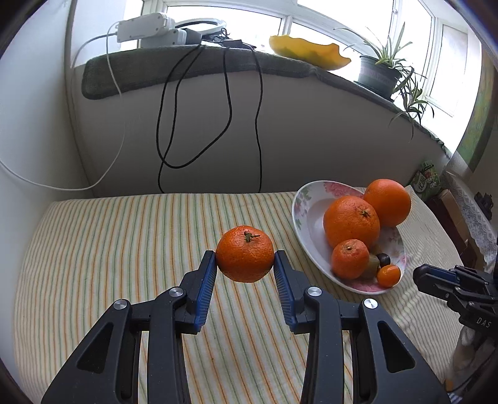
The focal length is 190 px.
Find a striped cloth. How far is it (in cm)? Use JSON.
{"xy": [124, 236], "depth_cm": 18.3}
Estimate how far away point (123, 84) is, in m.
0.22
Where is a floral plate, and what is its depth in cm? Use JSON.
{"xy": [306, 211], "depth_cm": 23.0}
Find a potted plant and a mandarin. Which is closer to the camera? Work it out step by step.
Potted plant: pixel (378, 73), depth ≈ 34.5 cm
Mandarin: pixel (245, 253), depth ≈ 10.5 cm
Compare the depths: 10.5 < 34.5
Closer: mandarin
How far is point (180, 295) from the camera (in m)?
0.08
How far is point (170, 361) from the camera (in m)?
0.04
